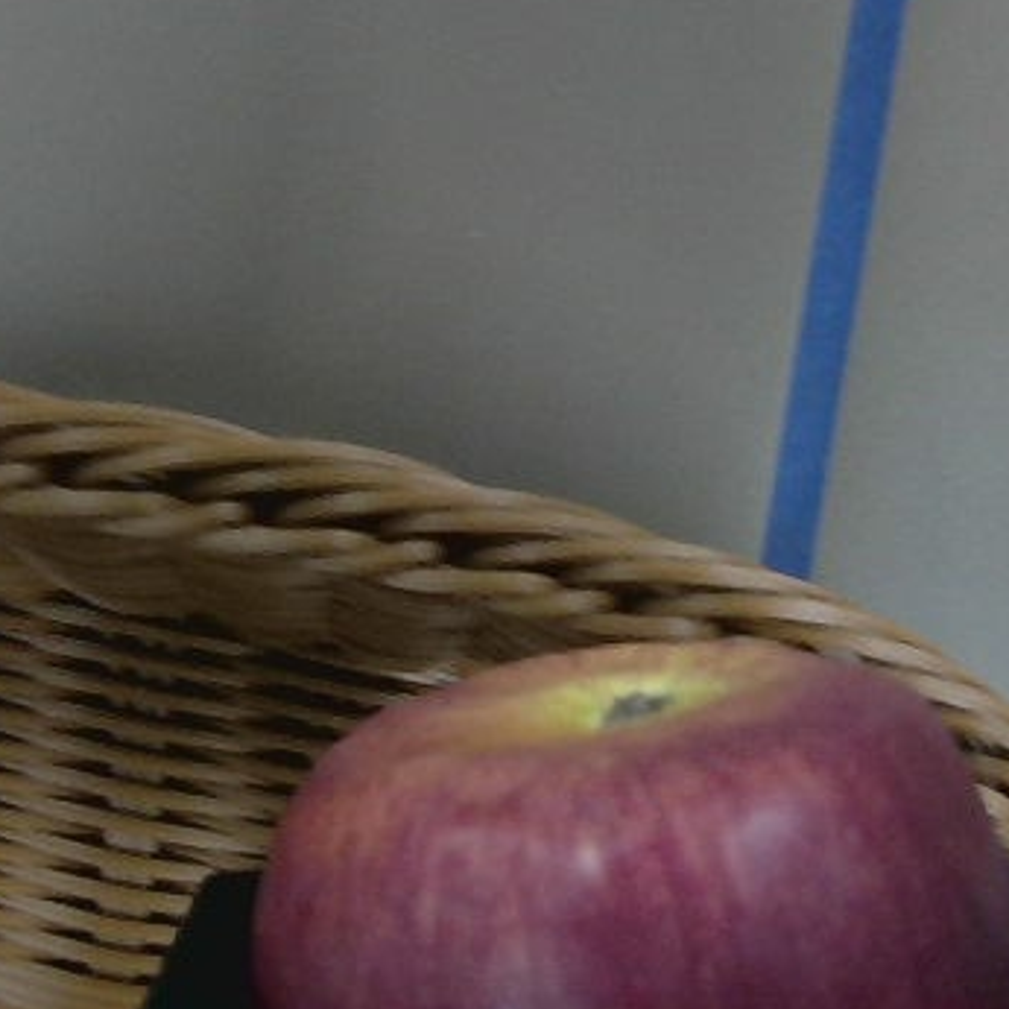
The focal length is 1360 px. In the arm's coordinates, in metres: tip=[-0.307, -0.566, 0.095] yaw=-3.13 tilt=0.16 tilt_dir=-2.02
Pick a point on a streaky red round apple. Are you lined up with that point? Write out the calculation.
Streaky red round apple: pixel (644, 890)
Spot straight below the gripper: (626, 913)
Offset right in the image ≈ -0.002 m
Offset up in the image ≈ 0.012 m
Image right, in the arm's axes = (cos(yaw), sin(yaw)) = (cos(-3.13), sin(-3.13)) = (-1.000, -0.012)
Image up, in the arm's axes = (-sin(yaw), cos(yaw)) = (0.012, -1.000)
Move = offset right * image right + offset up * image up = -0.002 * (-1.000, -0.012) + 0.012 * (0.012, -1.000) = (0.002, -0.012) m
Target = tip + move = (-0.307, -0.566) + (0.002, -0.012) = (-0.305, -0.578) m
Length of the move = sqrt(0.002^2 + (-0.012)^2) = 0.012 m
Lined up (within 0.02 m)? 0.012 < 0.02, so yes
